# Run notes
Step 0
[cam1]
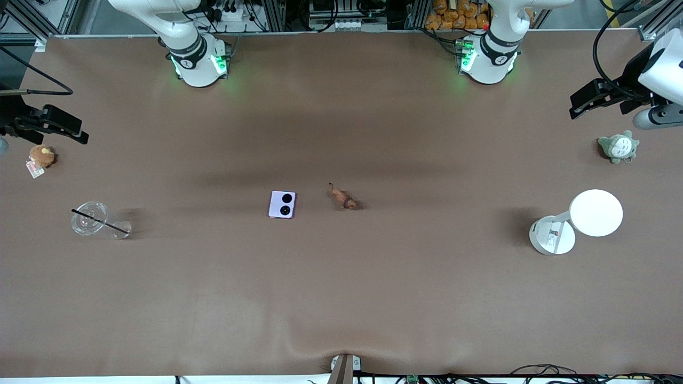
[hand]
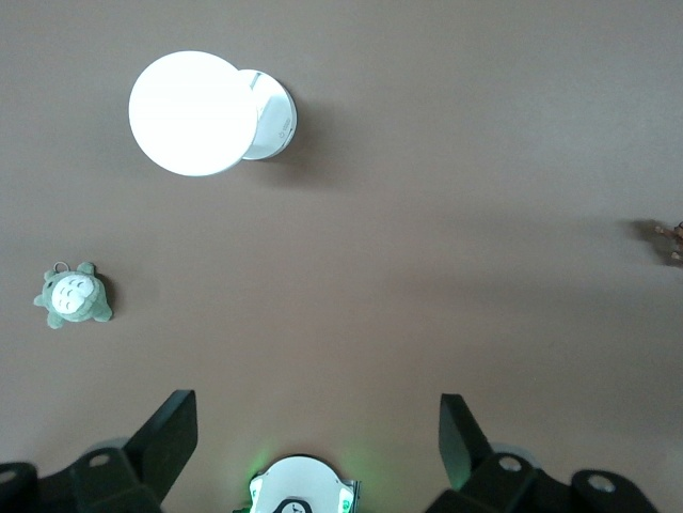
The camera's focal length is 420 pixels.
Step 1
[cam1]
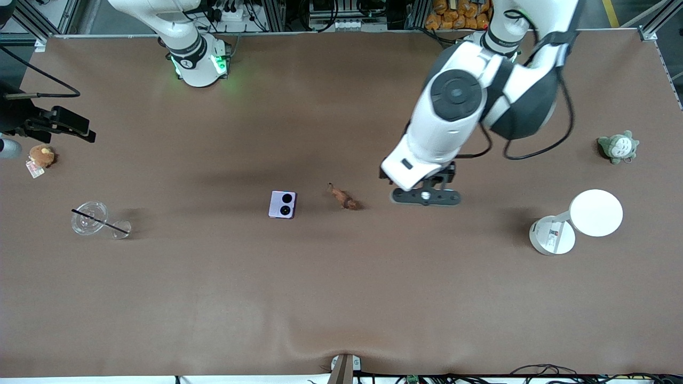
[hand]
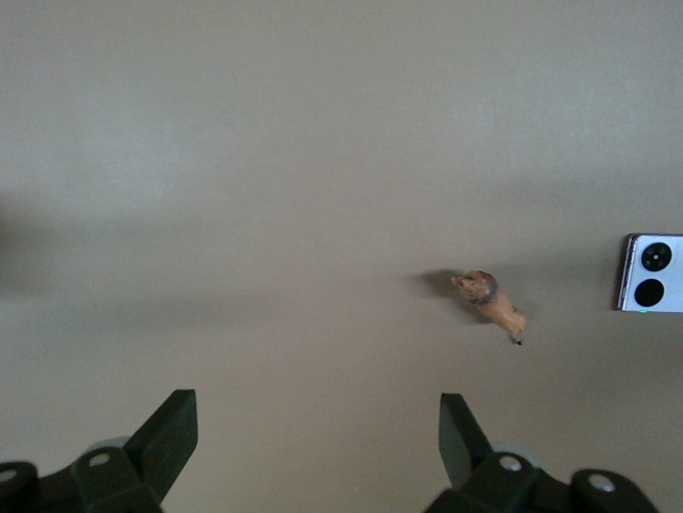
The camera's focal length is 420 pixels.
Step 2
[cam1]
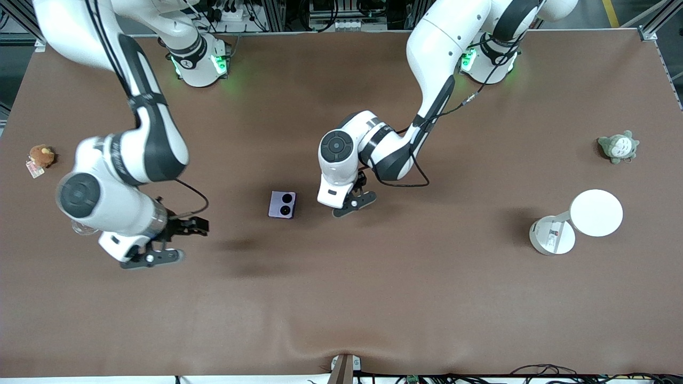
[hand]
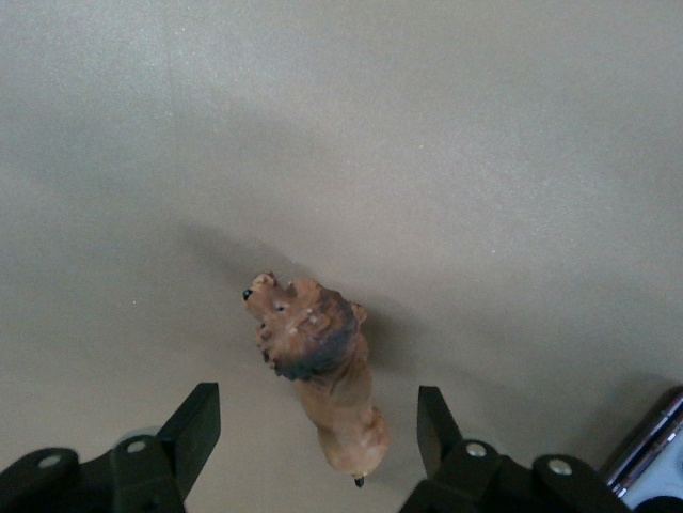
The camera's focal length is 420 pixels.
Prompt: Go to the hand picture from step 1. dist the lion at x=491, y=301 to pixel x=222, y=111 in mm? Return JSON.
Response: {"value_mm": 330}

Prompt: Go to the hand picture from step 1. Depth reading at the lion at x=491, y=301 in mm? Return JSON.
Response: {"value_mm": 395}

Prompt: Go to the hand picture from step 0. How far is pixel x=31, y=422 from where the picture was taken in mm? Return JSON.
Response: {"value_mm": 756}

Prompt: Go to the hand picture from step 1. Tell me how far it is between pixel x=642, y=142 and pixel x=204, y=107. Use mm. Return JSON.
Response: {"value_mm": 454}

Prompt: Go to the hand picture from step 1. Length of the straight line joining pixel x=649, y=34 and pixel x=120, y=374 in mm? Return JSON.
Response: {"value_mm": 672}

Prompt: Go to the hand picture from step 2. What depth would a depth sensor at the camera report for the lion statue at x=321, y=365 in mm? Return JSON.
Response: {"value_mm": 128}

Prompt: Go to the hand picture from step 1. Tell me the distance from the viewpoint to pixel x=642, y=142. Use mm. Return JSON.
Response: {"value_mm": 423}

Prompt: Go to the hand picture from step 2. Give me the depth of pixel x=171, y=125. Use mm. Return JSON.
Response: {"value_mm": 182}

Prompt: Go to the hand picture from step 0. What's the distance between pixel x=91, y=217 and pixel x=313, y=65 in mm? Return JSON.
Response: {"value_mm": 416}

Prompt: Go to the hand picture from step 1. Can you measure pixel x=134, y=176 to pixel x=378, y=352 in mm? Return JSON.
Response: {"value_mm": 330}

